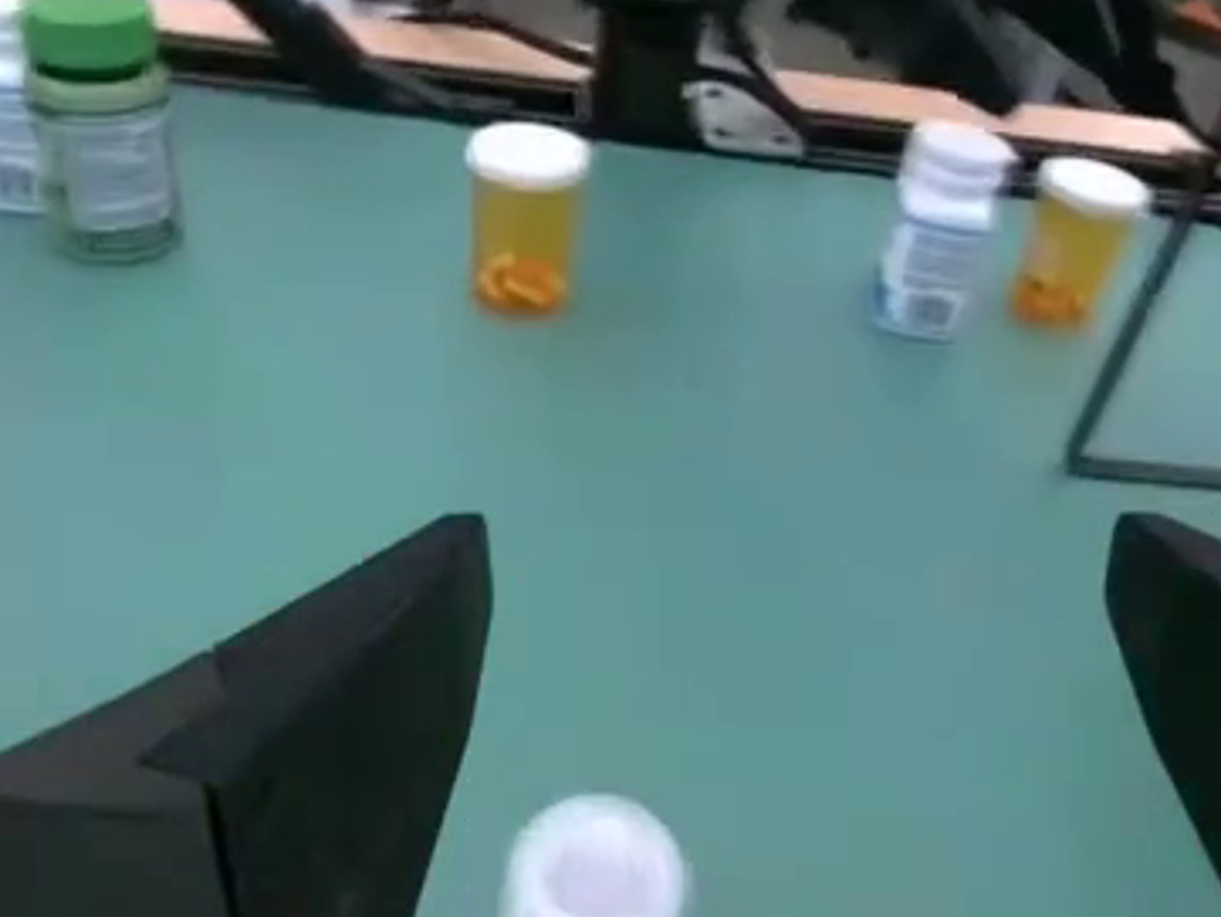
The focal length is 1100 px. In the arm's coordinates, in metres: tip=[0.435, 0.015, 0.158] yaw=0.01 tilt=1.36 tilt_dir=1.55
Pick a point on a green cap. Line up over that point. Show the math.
Green cap: at (89, 21)
Going straight down, the gripper lands: below the image
Gap right in the image ≈ -0.214 m
Gap up in the image ≈ 0.300 m
Image right, in the arm's axes = (cos(yaw), sin(yaw)) = (cos(0.01), sin(0.01)) = (1.000, 0.010)
Image up, in the arm's axes = (-sin(yaw), cos(yaw)) = (-0.010, 1.000)
Move = gap right × image right + gap up × image up = -0.214 × (1.000, 0.010) + 0.300 × (-0.010, 1.000) = (-0.217, 0.298) m
Target = tip + move = (0.435, 0.015) + (-0.217, 0.298) = (0.218, 0.313) m
Distance to move = √((-0.217)² + 0.298²) = 0.369 m
Lined up before the move (within 0.02 m)? 0.369 ≥ 0.02, so no
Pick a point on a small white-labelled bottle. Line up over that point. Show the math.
Small white-labelled bottle: at (962, 160)
Going straight down, the gripper lands: below the image
Gap right in the image ≈ 0.107 m
Gap up in the image ≈ 0.324 m
Image right, in the arm's axes = (cos(yaw), sin(yaw)) = (cos(0.01), sin(0.01)) = (1.000, 0.010)
Image up, in the arm's axes = (-sin(yaw), cos(yaw)) = (-0.010, 1.000)
Move = gap right × image right + gap up × image up = 0.107 × (1.000, 0.010) + 0.324 × (-0.010, 1.000) = (0.104, 0.325) m
Target = tip + move = (0.435, 0.015) + (0.104, 0.325) = (0.539, 0.340) m
Distance to move = √(0.104² + 0.325²) = 0.341 m
Lined up before the move (within 0.02 m)? 0.341 ≥ 0.02, so no
